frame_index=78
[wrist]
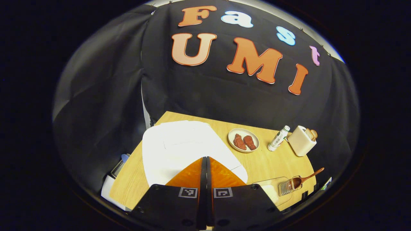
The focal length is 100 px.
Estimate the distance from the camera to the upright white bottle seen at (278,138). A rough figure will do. 45 centimeters.
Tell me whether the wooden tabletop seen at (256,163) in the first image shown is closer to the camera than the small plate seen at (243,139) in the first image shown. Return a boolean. True
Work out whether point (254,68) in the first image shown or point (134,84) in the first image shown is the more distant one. Point (134,84) in the first image shown.
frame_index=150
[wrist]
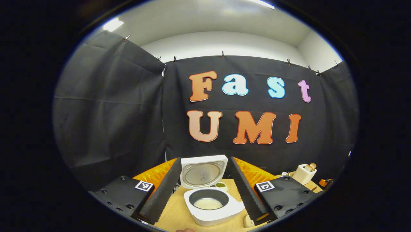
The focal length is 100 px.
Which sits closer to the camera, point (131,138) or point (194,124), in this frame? Point (131,138).
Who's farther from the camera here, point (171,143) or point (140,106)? Point (171,143).
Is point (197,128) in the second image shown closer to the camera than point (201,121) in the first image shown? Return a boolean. False
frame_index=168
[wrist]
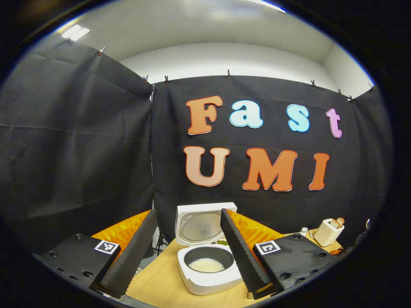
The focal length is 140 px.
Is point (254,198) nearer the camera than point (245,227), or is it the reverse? Point (245,227).
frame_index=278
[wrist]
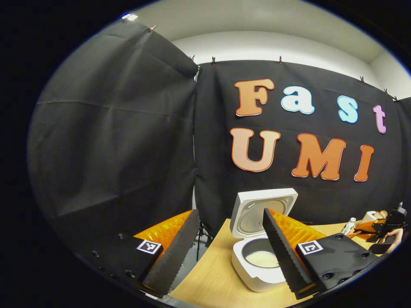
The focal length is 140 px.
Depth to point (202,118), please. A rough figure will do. 99 centimeters.
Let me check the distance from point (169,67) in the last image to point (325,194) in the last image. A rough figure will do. 139 centimeters.
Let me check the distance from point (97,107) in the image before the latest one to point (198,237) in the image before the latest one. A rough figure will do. 90 centimeters.
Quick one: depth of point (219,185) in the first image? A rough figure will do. 8 centimeters.
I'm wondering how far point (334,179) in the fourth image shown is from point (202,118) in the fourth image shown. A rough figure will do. 106 centimeters.
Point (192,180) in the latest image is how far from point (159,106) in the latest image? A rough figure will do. 65 centimeters.
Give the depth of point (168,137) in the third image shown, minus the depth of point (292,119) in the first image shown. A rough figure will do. 33 centimeters.
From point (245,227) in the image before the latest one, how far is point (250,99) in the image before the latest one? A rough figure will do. 97 centimeters.
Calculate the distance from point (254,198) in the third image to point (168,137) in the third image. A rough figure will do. 81 centimeters.
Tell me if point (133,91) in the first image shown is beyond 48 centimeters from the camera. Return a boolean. True
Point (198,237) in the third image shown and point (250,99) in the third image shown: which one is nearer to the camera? Point (198,237) in the third image shown.
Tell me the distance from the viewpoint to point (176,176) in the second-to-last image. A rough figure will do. 101 centimeters.
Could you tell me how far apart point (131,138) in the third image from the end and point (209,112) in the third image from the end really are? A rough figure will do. 68 centimeters.
